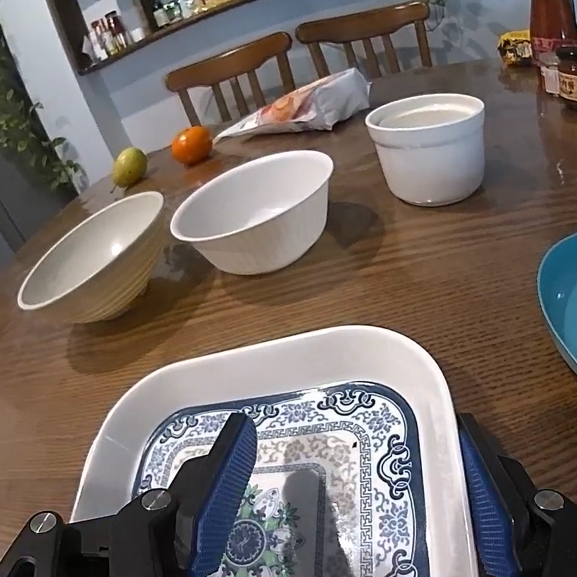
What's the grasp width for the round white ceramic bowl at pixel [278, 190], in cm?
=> Roughly 8.4 cm
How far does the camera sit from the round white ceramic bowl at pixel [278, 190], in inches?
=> Roughly 11.6 in
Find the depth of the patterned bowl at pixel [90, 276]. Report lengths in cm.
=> Roughly 20.6 cm
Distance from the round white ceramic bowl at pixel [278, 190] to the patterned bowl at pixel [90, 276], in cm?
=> Roughly 15.1 cm
